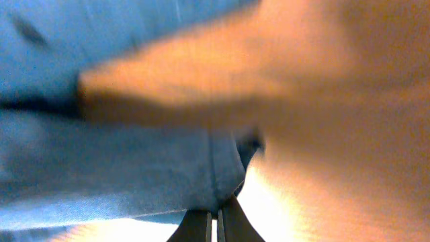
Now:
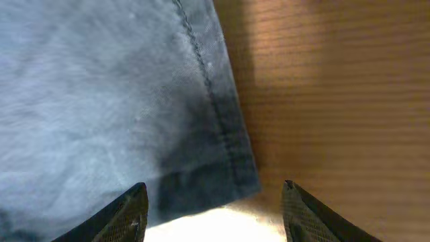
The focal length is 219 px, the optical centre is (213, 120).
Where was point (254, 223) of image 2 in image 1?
out of view
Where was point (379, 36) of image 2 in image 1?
[356, 155]
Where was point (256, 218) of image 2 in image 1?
out of view
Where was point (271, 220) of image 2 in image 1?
out of view
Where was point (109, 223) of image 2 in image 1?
on the gripper
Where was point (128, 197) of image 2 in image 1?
on the gripper
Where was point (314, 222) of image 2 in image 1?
on the gripper
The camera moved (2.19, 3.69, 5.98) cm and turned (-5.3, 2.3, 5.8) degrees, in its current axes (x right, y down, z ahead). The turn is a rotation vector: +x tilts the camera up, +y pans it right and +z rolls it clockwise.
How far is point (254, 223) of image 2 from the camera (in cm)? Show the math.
Same point in image 1: out of view, so can't triangulate
Depth by eye ≈ 10.4 cm
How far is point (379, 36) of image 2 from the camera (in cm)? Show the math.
Same point in image 1: (356, 155)
Lens distortion: small
Corrected for the turn = (356, 155) rotated by (5.3, -2.3, -5.8) degrees = (344, 120)
Disparity in y = 120 - 36 = 84 px
Pixels from centre = 120 - 120 = 0 px
Depth = (focal length × move down - pixels from centre × move ahead) / disparity = (219 × 3.69 - 0 × 5.98) / 84 = (808.11 - 0) / 84 = 808.11 / 84 = 9.6 cm
